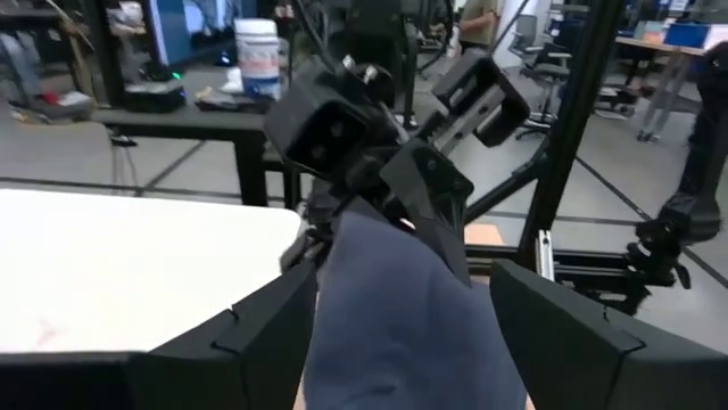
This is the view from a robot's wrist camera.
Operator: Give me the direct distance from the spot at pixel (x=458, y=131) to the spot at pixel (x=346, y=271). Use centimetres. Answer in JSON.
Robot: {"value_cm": 11.2}
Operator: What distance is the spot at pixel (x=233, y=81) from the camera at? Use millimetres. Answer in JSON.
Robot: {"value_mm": 1155}
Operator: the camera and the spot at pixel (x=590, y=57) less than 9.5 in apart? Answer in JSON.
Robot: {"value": false}
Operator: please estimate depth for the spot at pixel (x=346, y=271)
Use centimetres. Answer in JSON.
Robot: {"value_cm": 14.8}
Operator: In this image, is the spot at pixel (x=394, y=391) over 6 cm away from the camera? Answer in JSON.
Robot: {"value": true}
